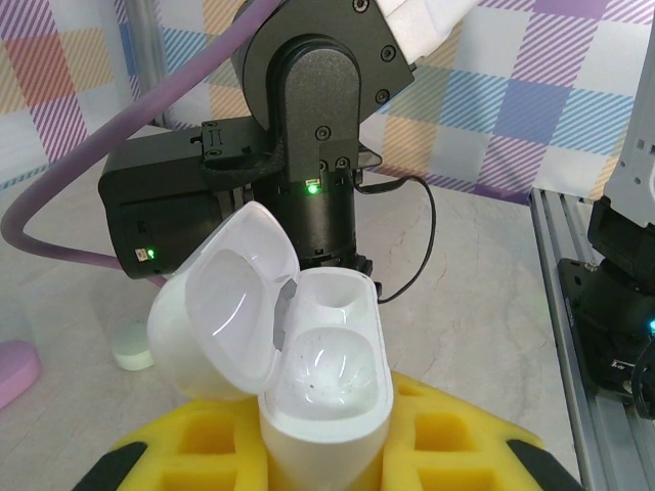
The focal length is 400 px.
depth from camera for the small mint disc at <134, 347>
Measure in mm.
320 millimetres.
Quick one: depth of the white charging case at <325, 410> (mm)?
59 millimetres.
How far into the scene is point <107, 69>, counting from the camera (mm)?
705 millimetres.
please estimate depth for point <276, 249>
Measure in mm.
95 millimetres.
